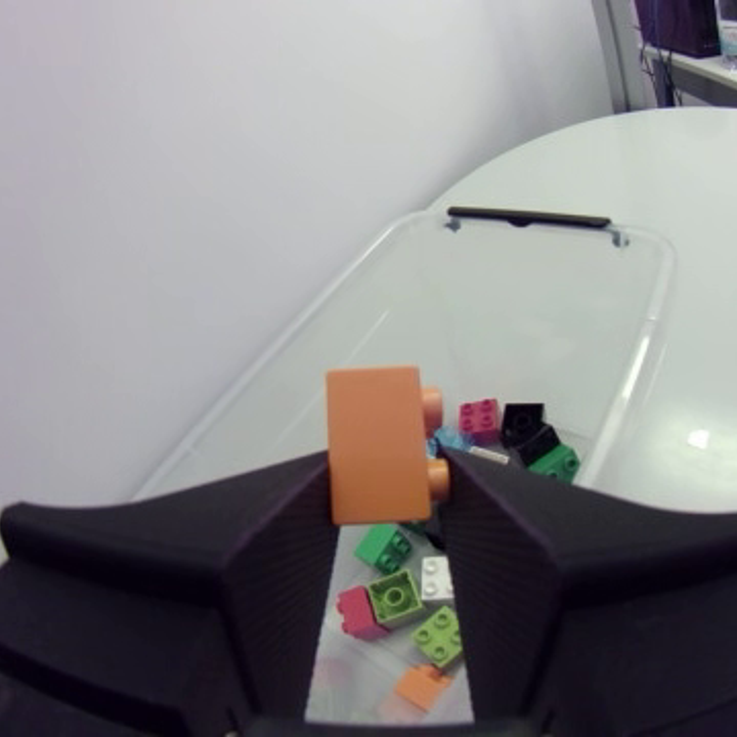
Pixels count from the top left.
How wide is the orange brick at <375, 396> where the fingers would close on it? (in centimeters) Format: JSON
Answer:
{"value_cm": 1.8}
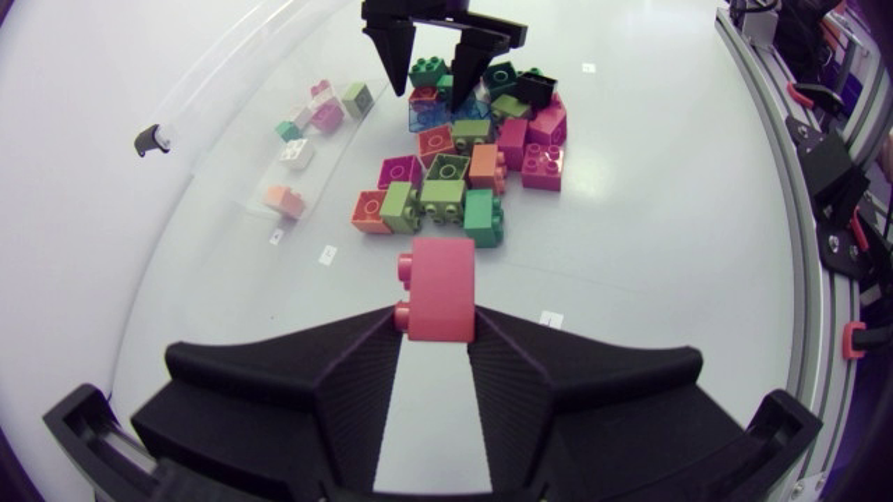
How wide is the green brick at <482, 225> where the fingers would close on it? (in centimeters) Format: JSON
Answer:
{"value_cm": 2.6}
